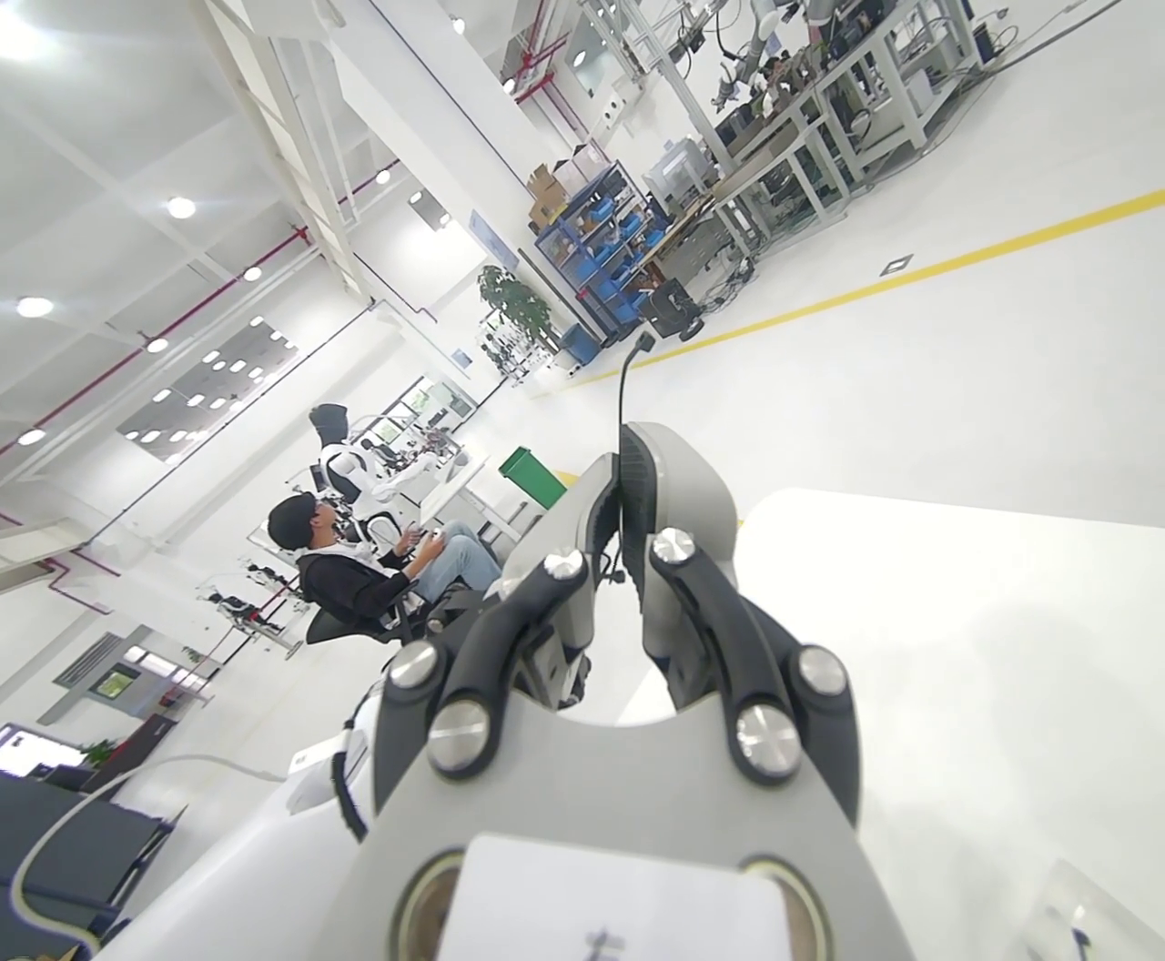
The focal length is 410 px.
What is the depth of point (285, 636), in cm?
458.6
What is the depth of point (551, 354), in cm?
554.8
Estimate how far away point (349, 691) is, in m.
2.945
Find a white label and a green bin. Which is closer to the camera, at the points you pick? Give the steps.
White label: pixel (620, 902), depth ≈ 4.4 cm
Green bin: pixel (533, 477), depth ≈ 266.7 cm
Comparison: 4.4 < 266.7
Answer: white label
